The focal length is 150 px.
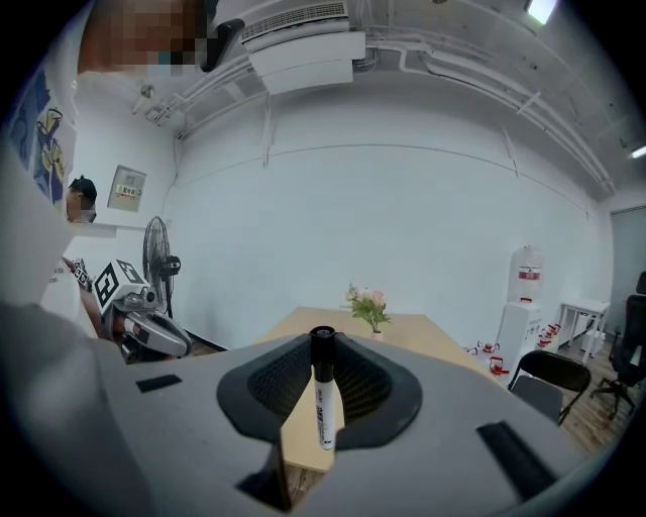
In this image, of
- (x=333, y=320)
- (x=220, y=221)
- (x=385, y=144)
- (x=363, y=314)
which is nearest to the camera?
(x=363, y=314)

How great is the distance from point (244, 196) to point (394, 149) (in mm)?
1428

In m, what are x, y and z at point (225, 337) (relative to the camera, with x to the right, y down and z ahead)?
(-1.089, 0.888, 1.428)

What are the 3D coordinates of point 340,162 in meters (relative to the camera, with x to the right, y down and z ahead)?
(0.147, -0.810, 1.157)

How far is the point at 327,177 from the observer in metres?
1.180

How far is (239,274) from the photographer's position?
1359mm

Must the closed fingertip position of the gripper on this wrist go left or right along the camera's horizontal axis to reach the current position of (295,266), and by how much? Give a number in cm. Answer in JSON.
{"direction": "left", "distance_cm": 22.2}

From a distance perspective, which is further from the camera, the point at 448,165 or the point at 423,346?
the point at 448,165

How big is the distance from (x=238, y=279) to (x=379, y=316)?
1.321m

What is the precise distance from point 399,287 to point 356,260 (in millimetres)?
383

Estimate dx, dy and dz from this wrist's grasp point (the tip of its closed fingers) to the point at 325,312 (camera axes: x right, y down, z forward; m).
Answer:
(0.025, 0.347, 0.986)

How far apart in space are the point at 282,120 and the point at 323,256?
5.024 feet

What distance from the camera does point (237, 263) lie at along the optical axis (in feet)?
4.468

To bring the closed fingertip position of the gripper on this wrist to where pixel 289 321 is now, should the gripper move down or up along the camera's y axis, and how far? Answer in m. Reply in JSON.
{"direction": "down", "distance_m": 0.342}

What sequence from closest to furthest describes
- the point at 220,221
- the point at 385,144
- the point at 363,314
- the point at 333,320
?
the point at 363,314, the point at 333,320, the point at 385,144, the point at 220,221

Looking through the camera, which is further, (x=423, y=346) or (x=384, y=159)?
(x=384, y=159)

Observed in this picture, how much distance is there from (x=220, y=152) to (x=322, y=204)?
1.523 metres

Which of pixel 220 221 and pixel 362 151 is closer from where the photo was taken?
pixel 362 151

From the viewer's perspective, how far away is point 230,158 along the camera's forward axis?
4.581 ft

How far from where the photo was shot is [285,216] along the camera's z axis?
1.256 m

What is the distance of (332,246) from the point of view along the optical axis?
1175 mm

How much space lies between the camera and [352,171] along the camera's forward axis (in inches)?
44.78

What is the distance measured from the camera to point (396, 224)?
42.22 inches

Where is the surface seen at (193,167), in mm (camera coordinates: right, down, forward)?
(-1785, -1257, 1538)

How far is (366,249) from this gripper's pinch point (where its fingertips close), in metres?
1.074

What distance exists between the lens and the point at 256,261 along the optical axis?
4.315 ft

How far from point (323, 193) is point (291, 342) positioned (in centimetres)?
124.0
